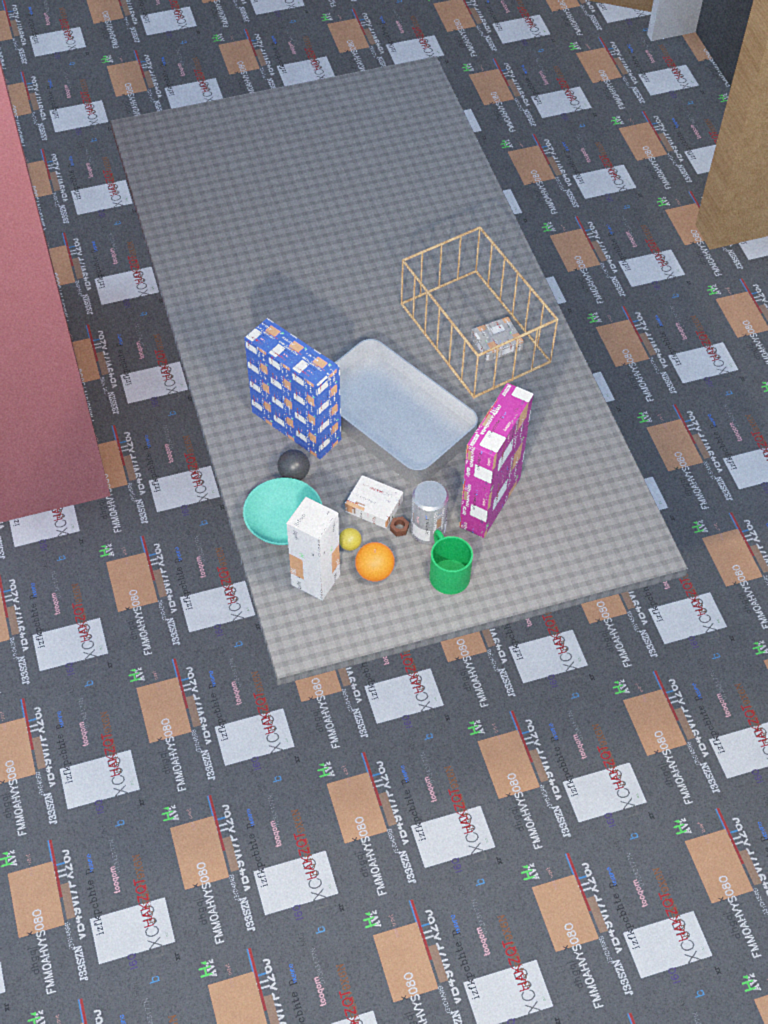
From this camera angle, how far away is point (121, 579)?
3765mm

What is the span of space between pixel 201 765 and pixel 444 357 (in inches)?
45.59

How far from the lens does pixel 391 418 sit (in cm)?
294.9

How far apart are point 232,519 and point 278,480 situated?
11.4cm

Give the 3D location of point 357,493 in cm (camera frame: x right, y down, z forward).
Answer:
(-5.0, -3.5, 281.7)

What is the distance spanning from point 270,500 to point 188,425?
1266 millimetres

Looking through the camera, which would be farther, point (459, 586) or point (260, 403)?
point (260, 403)

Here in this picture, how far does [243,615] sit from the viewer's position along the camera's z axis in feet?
12.176

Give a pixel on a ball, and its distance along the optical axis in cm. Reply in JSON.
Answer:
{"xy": [350, 539], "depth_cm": 274.9}

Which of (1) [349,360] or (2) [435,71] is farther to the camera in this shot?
(2) [435,71]

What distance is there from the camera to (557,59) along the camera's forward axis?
15.986 feet

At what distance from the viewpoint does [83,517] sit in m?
3.867

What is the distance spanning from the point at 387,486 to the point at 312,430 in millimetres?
179

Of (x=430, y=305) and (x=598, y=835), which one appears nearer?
(x=430, y=305)

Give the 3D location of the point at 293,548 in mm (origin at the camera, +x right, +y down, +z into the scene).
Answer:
(-160, 64, 2624)

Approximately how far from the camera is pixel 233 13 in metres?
4.984

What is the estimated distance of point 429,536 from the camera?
2764 millimetres

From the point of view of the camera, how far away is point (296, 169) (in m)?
3.335
